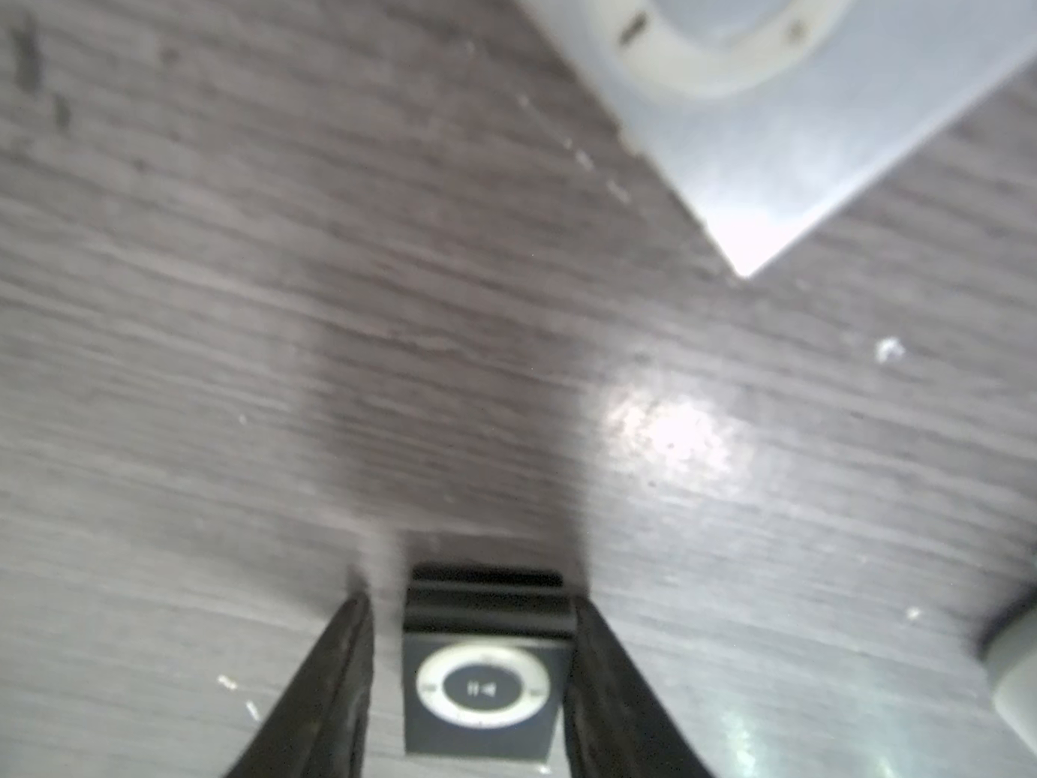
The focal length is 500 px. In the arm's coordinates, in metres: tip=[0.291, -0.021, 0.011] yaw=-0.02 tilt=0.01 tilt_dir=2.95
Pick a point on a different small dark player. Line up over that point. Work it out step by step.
Different small dark player: pixel (482, 694)
Spot straight below the gripper: (456, 632)
Offset right in the image ≈ 0.005 m
Offset up in the image ≈ 0.000 m
Image right, in the arm's axes = (cos(yaw), sin(yaw)) = (cos(-0.02), sin(-0.02)) = (1.000, -0.020)
Image up, in the arm's axes = (-sin(yaw), cos(yaw)) = (0.020, 1.000)
Move = offset right × image right + offset up × image up = 0.005 × (1.000, -0.020) + 0.000 × (0.020, 1.000) = (0.005, 0.000) m
Goal = tip + move = (0.291, -0.021) + (0.005, 0.000) = (0.296, -0.021) m
Distance to move = √(0.005² + 0.000²) = 0.005 m
Lined up before moving (within 0.02 m)? 0.005 < 0.02, so yes
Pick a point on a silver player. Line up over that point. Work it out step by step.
Silver player: pixel (776, 85)
Spot straight below the gripper: (456, 632)
Offset right in the image ≈ 0.029 m
Offset up in the image ≈ 0.087 m
Image right, in the arm's axes = (cos(yaw), sin(yaw)) = (cos(-0.02), sin(-0.02)) = (1.000, -0.020)
Image up, in the arm's axes = (-sin(yaw), cos(yaw)) = (0.020, 1.000)
Move = offset right × image right + offset up × image up = 0.029 × (1.000, -0.020) + 0.087 × (0.020, 1.000) = (0.031, 0.086) m
Goal = tip + move = (0.291, -0.021) + (0.031, 0.086) = (0.322, 0.065) m
Distance to move = √(0.031² + 0.086²) = 0.091 m
Lined up before moving (within 0.02 m)? 0.091 ≥ 0.02, so no
